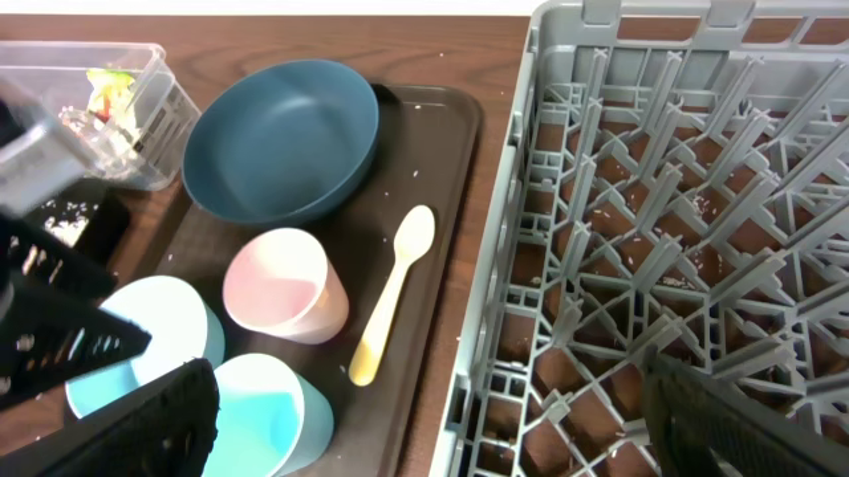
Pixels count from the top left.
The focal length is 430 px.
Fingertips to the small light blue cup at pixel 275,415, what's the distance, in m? 0.281 m
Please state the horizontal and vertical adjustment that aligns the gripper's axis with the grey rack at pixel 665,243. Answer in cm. Right 15.2 cm and down 4.4 cm
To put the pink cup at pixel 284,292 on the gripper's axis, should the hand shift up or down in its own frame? Down
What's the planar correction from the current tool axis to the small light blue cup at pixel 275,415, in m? Left 0.113 m and down 0.192 m
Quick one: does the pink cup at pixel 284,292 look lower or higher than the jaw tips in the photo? Higher
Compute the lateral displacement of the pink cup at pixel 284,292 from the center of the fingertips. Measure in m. Left 0.109 m
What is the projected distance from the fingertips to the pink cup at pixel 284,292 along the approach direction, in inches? 8.6 in
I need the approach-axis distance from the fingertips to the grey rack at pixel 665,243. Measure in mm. 172 mm
